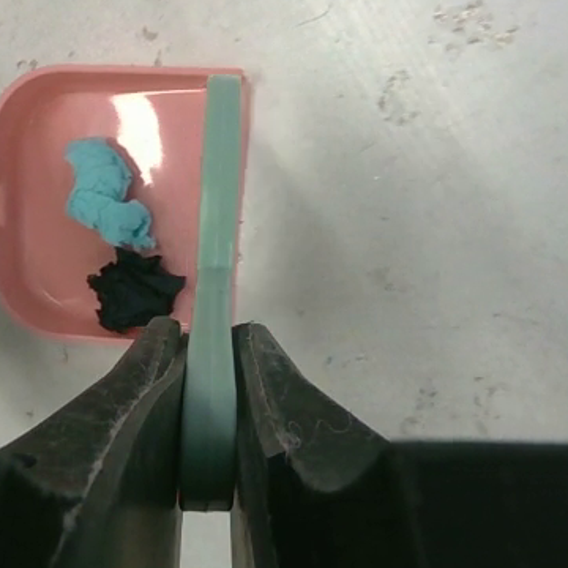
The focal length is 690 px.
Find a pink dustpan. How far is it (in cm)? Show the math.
Pixel: (130, 104)
Edge pixels: (38, 329), (44, 68)
Apparent size = √((44 − 38)² + (329 − 68)²) = 261 px
Actual size ≈ 14.2 cm
Distance from the camera = focal length × actual size ÷ apparent size = 690 × 14.2 ÷ 261 = 37.5 cm
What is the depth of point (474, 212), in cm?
32.8
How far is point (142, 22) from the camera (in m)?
0.35
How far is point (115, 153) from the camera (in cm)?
36.4
